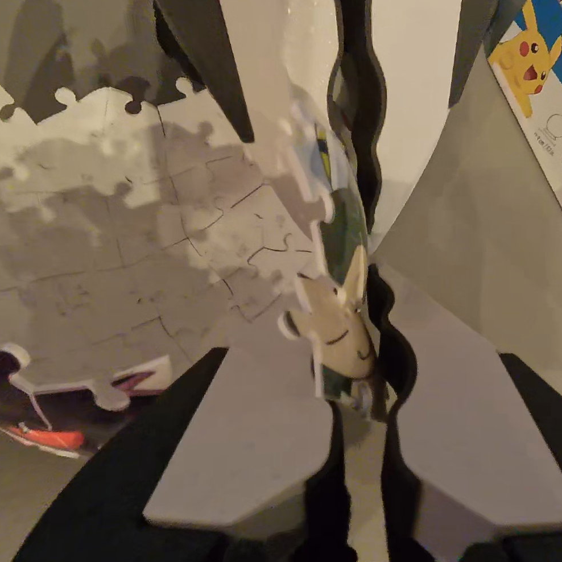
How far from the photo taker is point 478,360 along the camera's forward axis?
0.087m

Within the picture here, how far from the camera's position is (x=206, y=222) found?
0.603 ft

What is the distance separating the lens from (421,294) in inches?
4.32

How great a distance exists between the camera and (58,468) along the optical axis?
7.48 inches

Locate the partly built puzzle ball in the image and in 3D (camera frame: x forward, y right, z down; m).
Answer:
[56, 226], at (0.162, -0.067, -0.016)

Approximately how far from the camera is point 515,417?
0.238 ft

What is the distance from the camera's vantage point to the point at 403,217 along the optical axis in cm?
22.1

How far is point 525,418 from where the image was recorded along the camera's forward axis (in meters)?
0.072

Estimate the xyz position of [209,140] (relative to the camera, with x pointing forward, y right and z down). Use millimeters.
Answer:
(183, -23, -51)

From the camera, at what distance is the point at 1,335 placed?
0.119 m

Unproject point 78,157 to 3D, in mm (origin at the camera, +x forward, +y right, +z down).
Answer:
(174, -65, -40)

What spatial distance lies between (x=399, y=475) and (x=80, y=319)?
0.352ft
